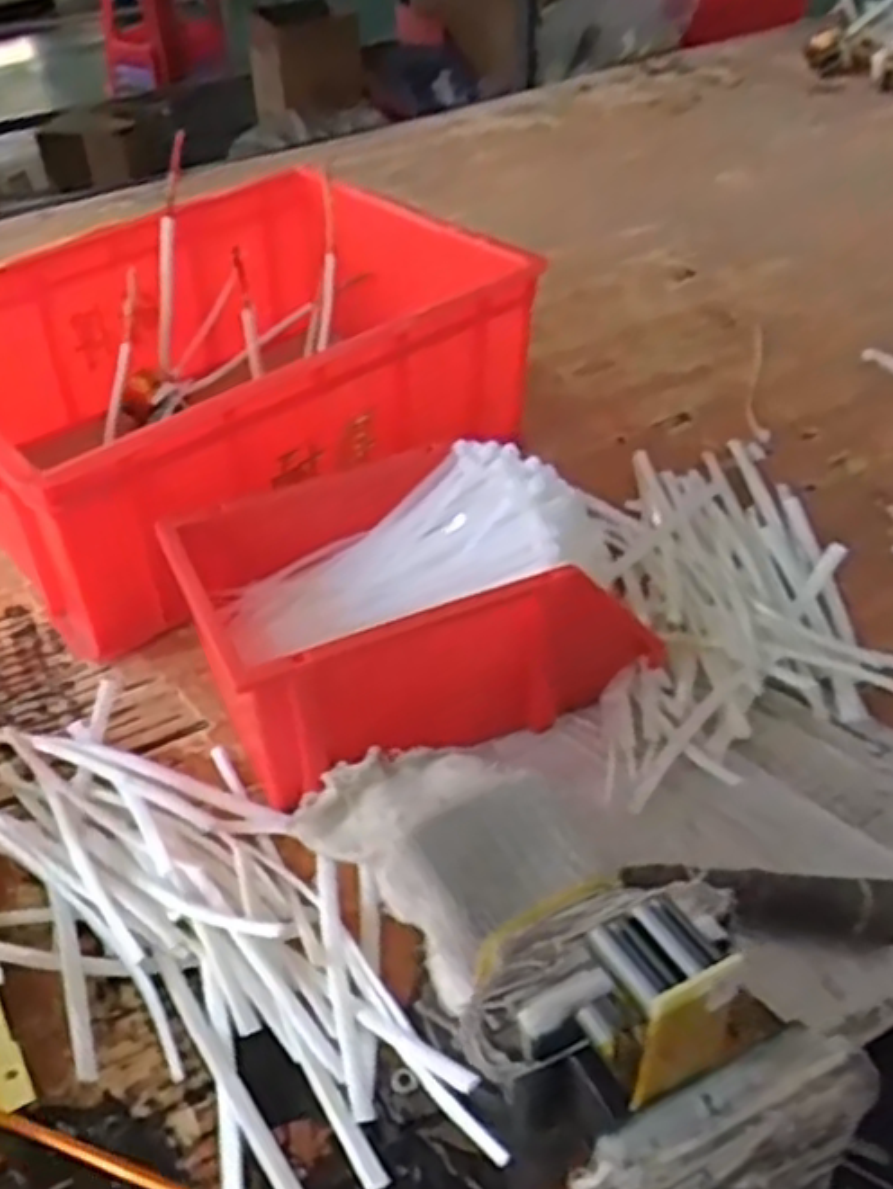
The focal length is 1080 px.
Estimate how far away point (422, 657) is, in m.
0.57
